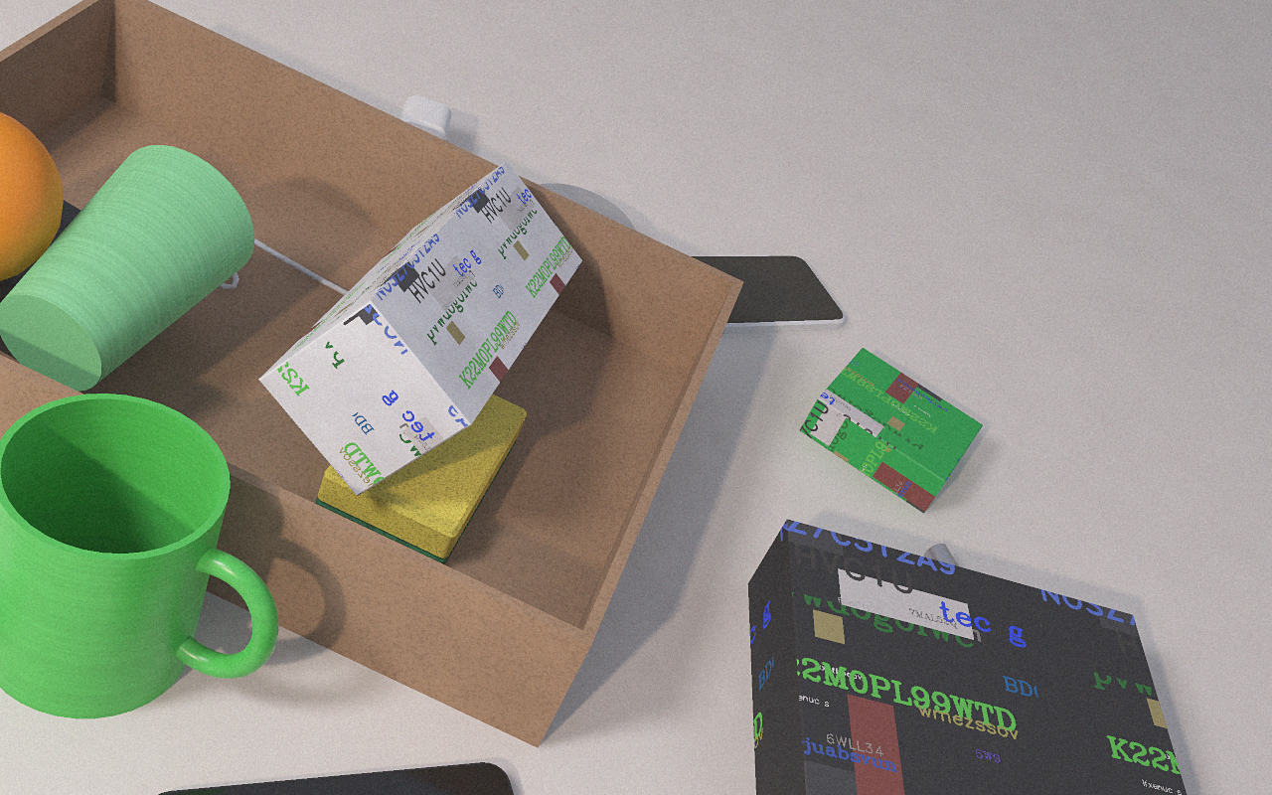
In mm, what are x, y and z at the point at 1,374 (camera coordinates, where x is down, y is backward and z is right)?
(-10, -606, -262)

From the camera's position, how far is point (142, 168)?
0.689 m

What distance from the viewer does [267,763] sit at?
1.963 feet

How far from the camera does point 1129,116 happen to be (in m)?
1.418

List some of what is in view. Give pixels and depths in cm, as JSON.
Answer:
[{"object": "mug", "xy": [113, 604], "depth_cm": 54.1}]

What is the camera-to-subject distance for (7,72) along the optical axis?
762 millimetres

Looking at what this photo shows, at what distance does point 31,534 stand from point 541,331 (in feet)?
1.263

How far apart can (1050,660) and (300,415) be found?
15.03 inches

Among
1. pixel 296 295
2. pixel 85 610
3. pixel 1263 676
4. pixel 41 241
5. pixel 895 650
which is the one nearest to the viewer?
pixel 85 610

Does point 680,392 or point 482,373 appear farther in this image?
point 680,392

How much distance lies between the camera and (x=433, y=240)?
27.27 inches

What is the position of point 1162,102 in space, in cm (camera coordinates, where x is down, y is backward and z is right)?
(-29.6, -147.4, 52.8)

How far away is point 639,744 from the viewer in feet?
2.197

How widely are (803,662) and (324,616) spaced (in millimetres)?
215

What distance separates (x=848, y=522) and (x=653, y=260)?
0.186 m

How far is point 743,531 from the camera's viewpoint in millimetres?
799

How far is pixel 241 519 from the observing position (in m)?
0.617

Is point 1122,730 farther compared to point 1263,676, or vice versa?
point 1263,676
